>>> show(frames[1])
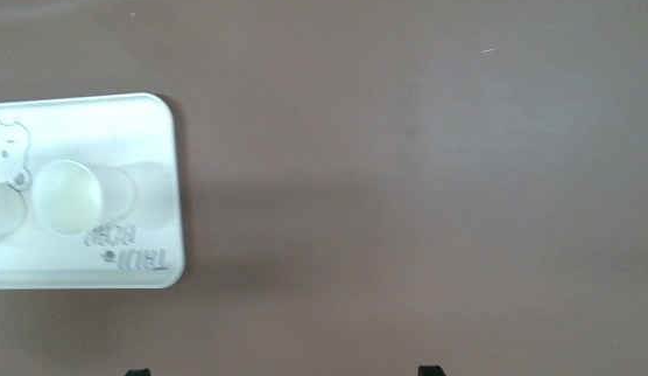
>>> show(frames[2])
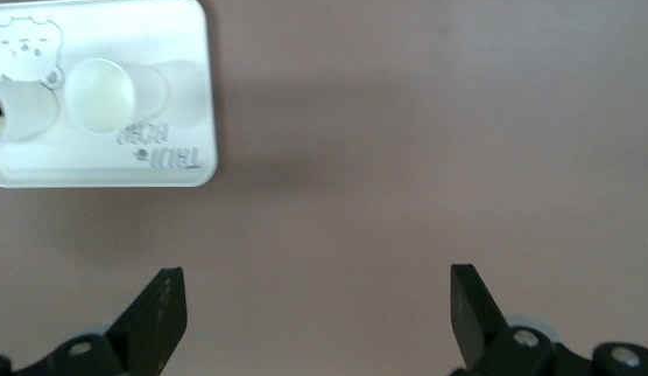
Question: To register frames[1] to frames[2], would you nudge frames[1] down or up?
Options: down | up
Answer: up

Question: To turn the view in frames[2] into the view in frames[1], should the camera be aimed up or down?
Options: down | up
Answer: up

